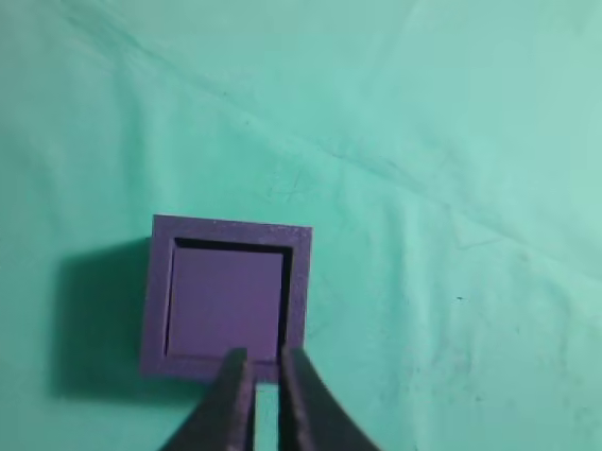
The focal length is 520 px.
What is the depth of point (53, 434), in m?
0.338
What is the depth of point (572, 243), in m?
0.345
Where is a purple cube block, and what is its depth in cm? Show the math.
Position in the image: (227, 280)
Edges: (147, 294), (305, 307)
Size in pixels = sqrt((305 - 147)^2 + (307 - 294)^2) = 159 px
Physical size: about 7.9 cm
Distance = focal length * physical size / size in pixels = 520 * 7.9 / 159 = 25.8 cm
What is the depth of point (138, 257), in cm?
33.9
